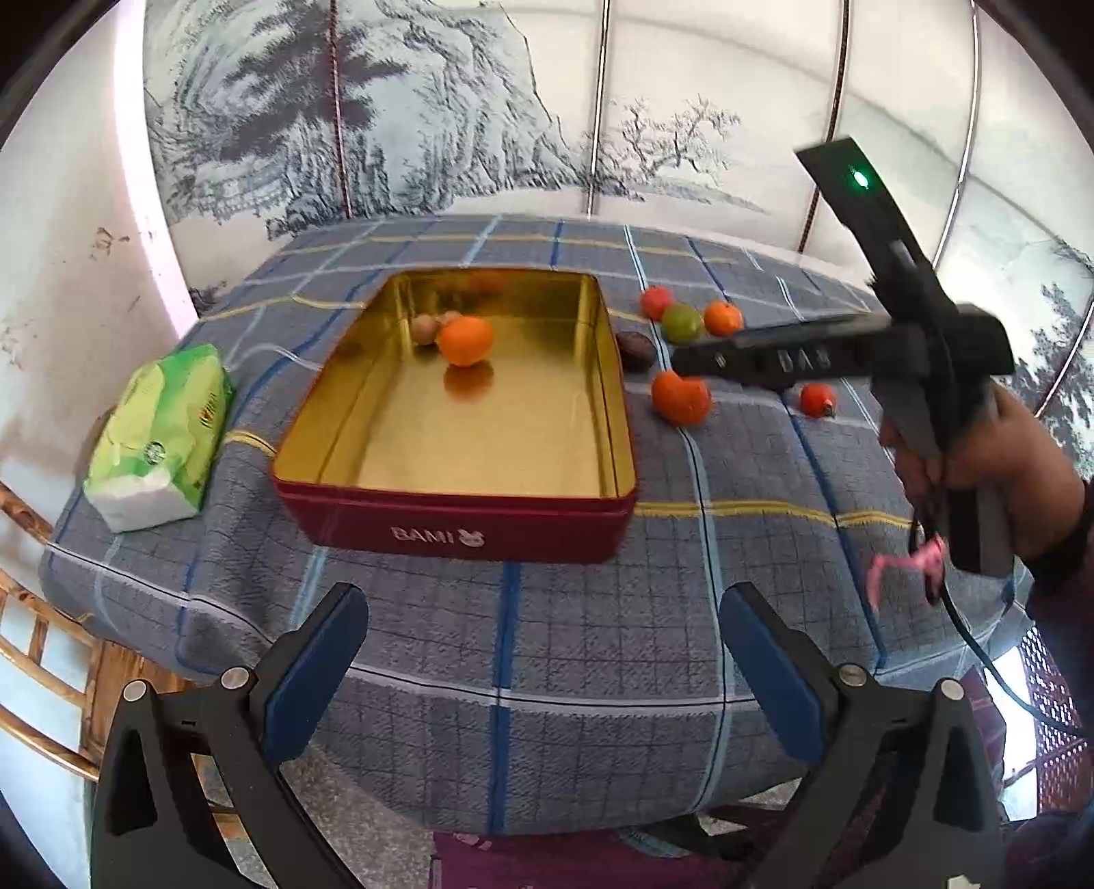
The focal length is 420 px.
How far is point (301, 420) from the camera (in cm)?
19.9
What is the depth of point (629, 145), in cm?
63.2
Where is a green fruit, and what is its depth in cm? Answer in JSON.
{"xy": [682, 322], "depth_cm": 32.8}
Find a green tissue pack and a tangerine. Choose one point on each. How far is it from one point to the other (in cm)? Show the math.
Green tissue pack: pixel (188, 383), depth ≈ 21.5 cm
Tangerine: pixel (465, 340), depth ≈ 28.7 cm
Offset in the image plane ≈ 19.8 cm
Depth offset = 28.7 - 21.5 = 7.2 cm
Total distance = √(offset in the image plane² + depth offset²) = √(19.8² + 7.2²) = 21.1 cm
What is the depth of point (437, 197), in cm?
69.1
